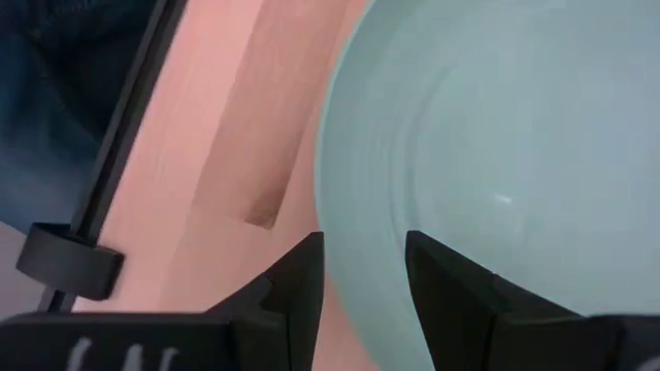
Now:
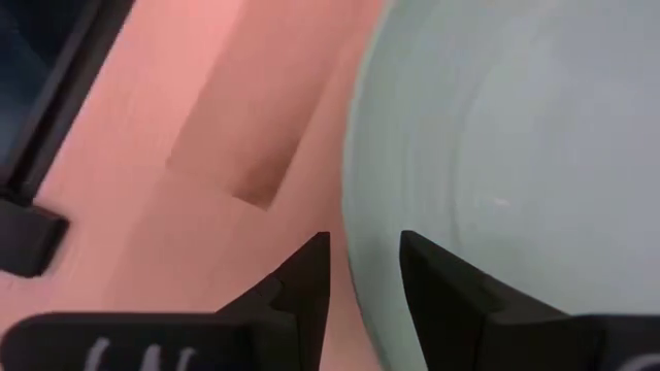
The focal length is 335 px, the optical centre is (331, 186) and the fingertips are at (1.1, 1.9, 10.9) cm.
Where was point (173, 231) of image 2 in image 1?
[202, 255]
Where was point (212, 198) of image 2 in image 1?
[229, 225]
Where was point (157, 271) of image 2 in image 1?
[192, 288]
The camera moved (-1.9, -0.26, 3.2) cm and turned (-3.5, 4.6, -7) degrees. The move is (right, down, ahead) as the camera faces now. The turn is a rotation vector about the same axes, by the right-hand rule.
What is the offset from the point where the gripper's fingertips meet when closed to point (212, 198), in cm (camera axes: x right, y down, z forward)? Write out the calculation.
Same point in image 1: (229, 225)
Lens distortion: small
Corrected for the turn = (229, 225) rotated by (3.5, -4.6, 7) degrees = (196, 191)
Parallax in x = 196 - 212 = -16 px
Pixels from centre = 196 - 331 = -135 px
Depth = (focal length * move right - pixels from centre * move ahead) / parallax = (335 * (-1.9) - (-135) * 3.2) / (-16) = (-636.5 - (-432)) / (-16) = -204.5 / (-16) = 12.8 cm
Right of the camera = (x - centre x) * depth / focal length = (212 - 331) * 12.8 / 335 = -4.5 cm
Down from the camera = (y - centre y) * depth / focal length = (198 - 186) * 12.8 / 335 = 0.5 cm
Offset = (right, down, depth) - fingertips = (-4.5, 0.5, 12.8) - (1.1, 1.9, 10.9) = (-5.6, -1.4, 1.9) cm
If I closed now, would that point be between the fingertips? no
